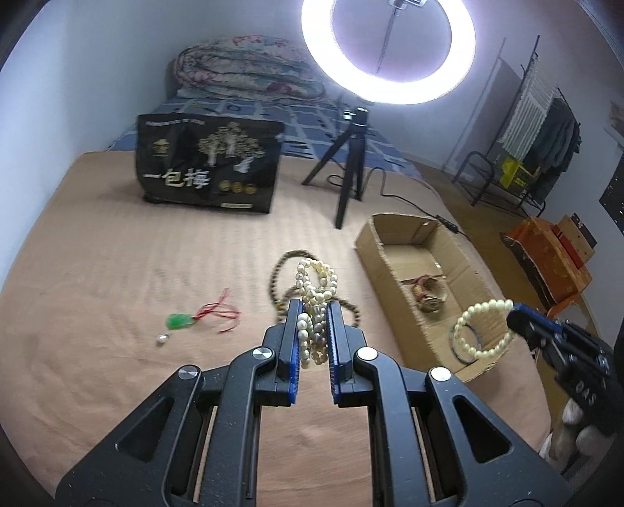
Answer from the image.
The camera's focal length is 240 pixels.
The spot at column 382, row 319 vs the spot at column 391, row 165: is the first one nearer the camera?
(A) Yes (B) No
(A)
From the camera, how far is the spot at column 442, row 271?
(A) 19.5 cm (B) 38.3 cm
(B)
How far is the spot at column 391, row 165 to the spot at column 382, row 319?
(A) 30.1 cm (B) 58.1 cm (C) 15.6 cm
(B)
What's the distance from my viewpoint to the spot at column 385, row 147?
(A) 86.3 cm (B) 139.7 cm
(A)
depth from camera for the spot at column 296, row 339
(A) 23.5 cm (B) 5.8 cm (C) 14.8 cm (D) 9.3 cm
(D)
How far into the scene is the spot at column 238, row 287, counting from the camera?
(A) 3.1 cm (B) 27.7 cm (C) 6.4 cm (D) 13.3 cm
(B)
